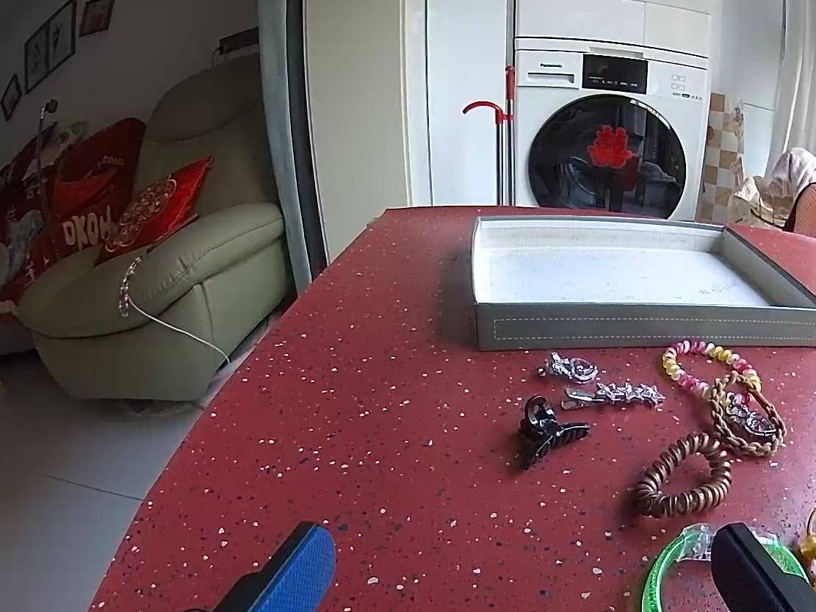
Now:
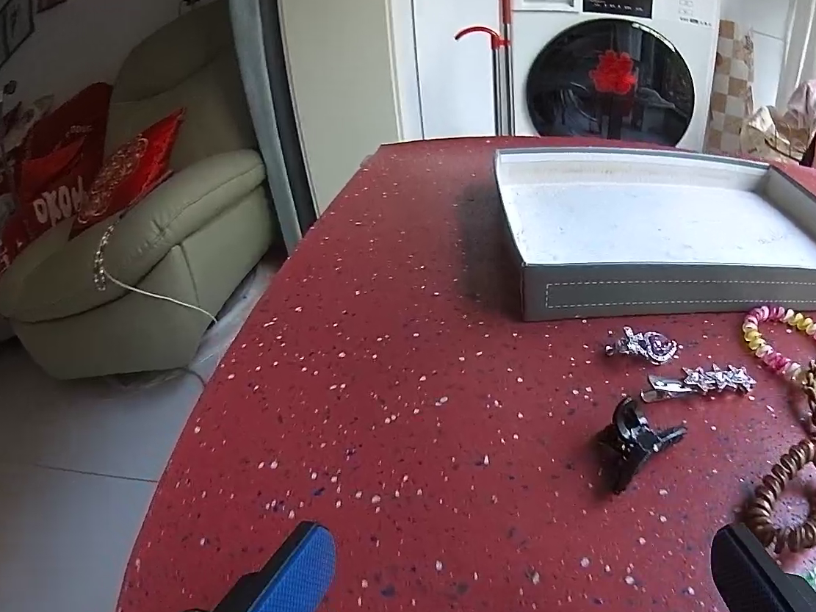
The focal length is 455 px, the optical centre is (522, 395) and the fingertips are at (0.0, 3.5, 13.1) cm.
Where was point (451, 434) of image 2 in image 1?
[407, 425]
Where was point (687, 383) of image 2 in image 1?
[599, 394]
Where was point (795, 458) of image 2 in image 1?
[681, 448]
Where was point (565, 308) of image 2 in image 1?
[510, 340]
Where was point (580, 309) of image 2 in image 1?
[523, 342]
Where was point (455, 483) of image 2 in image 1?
[404, 457]
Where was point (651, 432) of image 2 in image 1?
[556, 423]
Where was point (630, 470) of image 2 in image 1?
[535, 451]
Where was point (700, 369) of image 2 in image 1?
[613, 385]
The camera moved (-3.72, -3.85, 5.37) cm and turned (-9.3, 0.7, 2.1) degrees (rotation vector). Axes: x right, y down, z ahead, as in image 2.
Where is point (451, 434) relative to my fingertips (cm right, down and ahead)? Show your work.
In image 1: (407, 425)
Lens distortion: small
With the camera's turn undone = (407, 425) rotated by (9.3, -0.7, -2.1) degrees = (401, 355)
Parallax in y = 355 - 434 = -79 px
Pixels from centre = 355 - 395 = -40 px
Depth = (focal length * move down - pixels from centre * move ahead) / parallax = (455 * (-3.85) - (-40) * 5.37) / (-79) = (-1751.75 - (-214.8)) / (-79) = -1536.95 / (-79) = 19.5 cm
Right of the camera = (x - centre x) * depth / focal length = (451 - 522) * 19.5 / 455 = -3.0 cm
Down from the camera = (y - centre y) * depth / focal length = (434 - 395) * 19.5 / 455 = 1.7 cm
From the fingertips = (right, down, depth) - fingertips = (-3.0, 1.7, 19.5) - (0.0, 3.5, 13.1) = (-3.0, -1.8, 6.4) cm
Is that point where the fingertips would close? no
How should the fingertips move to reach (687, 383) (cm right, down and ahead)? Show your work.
In image 1: (599, 394)
Lens distortion: too large to triangulate
Depth ≈ 20.2 cm
Right of the camera ≈ 7.7 cm
Down from the camera ≈ -0.6 cm
From the fingertips = (right, down, depth) - fingertips = (7.7, -0.6, 20.2) - (0.0, 3.5, 13.1) = (7.7, -4.1, 7.1) cm
Is that point where the fingertips would close? no
